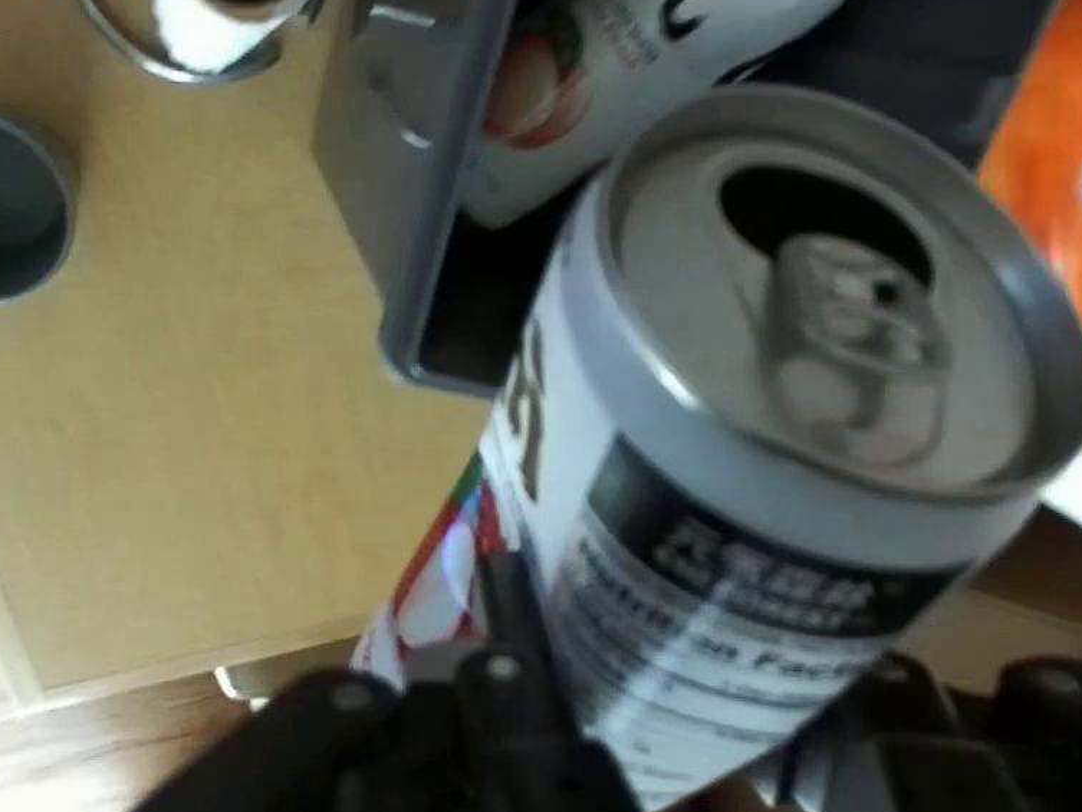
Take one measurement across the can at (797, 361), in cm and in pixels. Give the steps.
Actual size ≈ 6.7 cm
Edges: (538, 591), (985, 197)
Size in the image = √((985 - 538)² + (591 - 197)²) = 596 px
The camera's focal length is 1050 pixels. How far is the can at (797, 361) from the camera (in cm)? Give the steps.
Distance from the camera = focal length · actual size / size in the image = 1050 · 6.7 / 596 = 11.8 cm
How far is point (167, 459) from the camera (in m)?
0.661
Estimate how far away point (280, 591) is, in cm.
72.0
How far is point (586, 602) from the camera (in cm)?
12.3
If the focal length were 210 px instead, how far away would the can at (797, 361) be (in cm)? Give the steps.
Distance from the camera = focal length · actual size / size in the image = 210 · 6.7 / 596 = 2.4 cm
